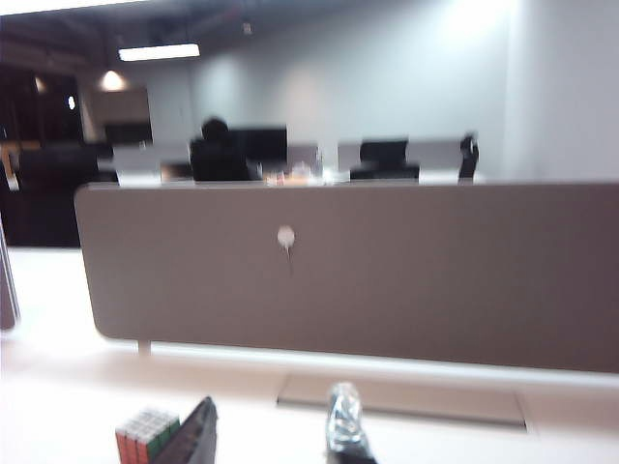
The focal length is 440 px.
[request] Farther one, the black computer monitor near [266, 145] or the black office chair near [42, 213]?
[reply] The black computer monitor.
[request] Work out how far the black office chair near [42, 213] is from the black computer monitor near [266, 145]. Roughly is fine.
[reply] Looks like 1606 mm.
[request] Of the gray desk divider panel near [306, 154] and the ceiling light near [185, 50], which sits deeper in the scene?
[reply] The ceiling light lies farther out.
